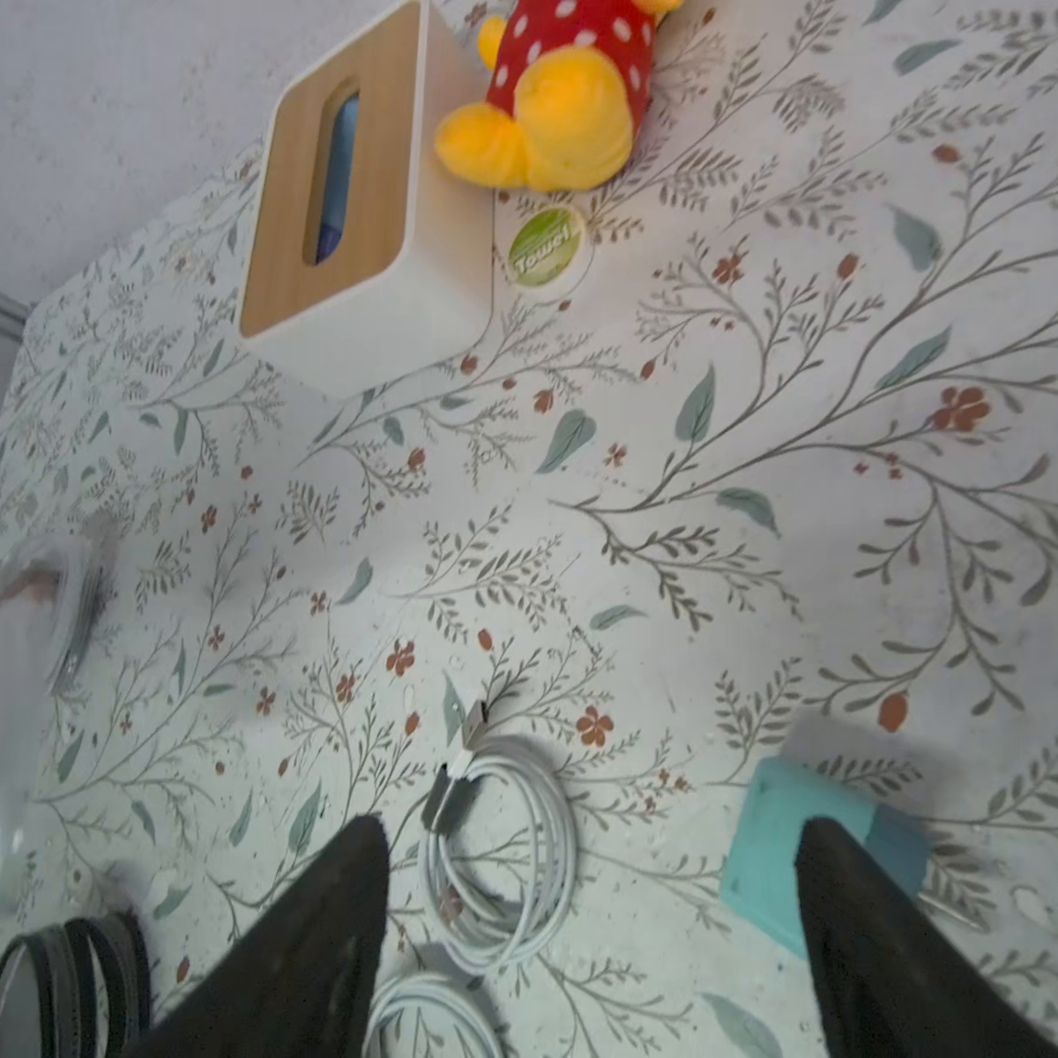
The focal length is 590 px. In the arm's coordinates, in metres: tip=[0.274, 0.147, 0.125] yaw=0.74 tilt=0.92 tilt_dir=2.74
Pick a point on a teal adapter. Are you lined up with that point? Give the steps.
Teal adapter: at (771, 852)
Where the gripper would land if lowered vertically: (747, 810)
Error right in the picture: about 0.007 m
Error up in the picture: about -0.009 m
Picture right, in the arm's axes = (cos(yaw), sin(yaw)) = (cos(0.74), sin(0.74)) = (0.738, 0.674)
Picture up, in the arm's axes = (-sin(yaw), cos(yaw)) = (-0.674, 0.738)
Move = error right * picture right + error up * picture up = 0.007 * (0.738, 0.674) + (-0.009) * (-0.674, 0.738) = (0.011, -0.002) m
Target = tip + move = (0.274, 0.147) + (0.011, -0.002) = (0.285, 0.145) m
Length of the move = sqrt(0.011^2 + (-0.002)^2) = 0.011 m
Lined up (within 0.02 m)? 0.011 < 0.02, so yes
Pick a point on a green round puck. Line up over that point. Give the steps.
Green round puck: at (545, 243)
Where the gripper would land if lowered vertically: (747, 810)
Error right in the picture: about -0.082 m
Error up in the picture: about 0.235 m
Picture right, in the arm's axes = (cos(yaw), sin(yaw)) = (cos(0.74), sin(0.74)) = (0.738, 0.674)
Picture up, in the arm's axes = (-sin(yaw), cos(yaw)) = (-0.674, 0.738)
Move = error right * picture right + error up * picture up = -0.082 * (0.738, 0.674) + 0.235 * (-0.674, 0.738) = (-0.219, 0.118) m
Target = tip + move = (0.274, 0.147) + (-0.219, 0.118) = (0.055, 0.265) m
Length of the move = sqrt((-0.219)^2 + 0.118^2) = 0.249 m
Lined up already (within 0.02 m)? 0.249 >= 0.02, so no
